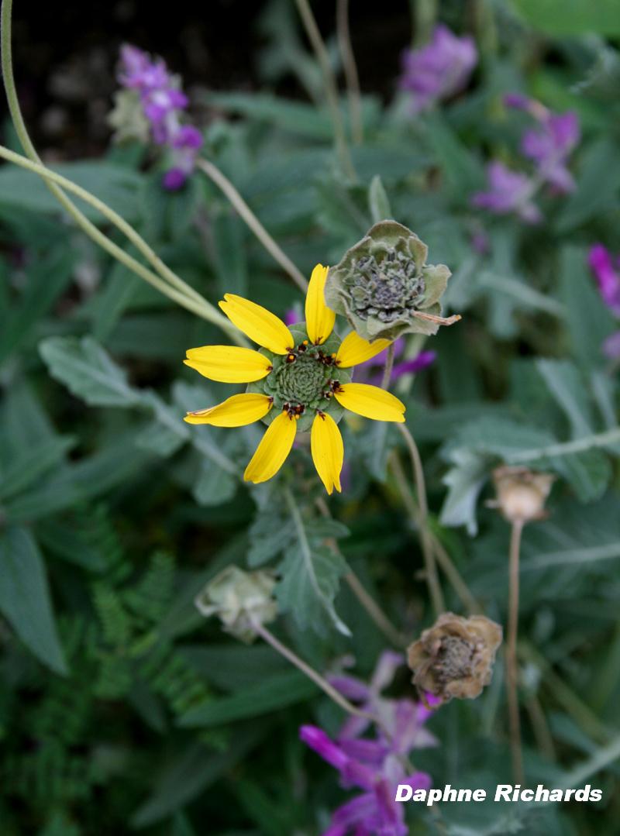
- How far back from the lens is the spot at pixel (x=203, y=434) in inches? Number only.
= 13.4
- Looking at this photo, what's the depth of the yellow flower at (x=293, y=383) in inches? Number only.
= 10.4
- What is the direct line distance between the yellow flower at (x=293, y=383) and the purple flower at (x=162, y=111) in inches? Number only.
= 4.3
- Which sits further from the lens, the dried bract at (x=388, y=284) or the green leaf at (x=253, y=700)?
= green leaf
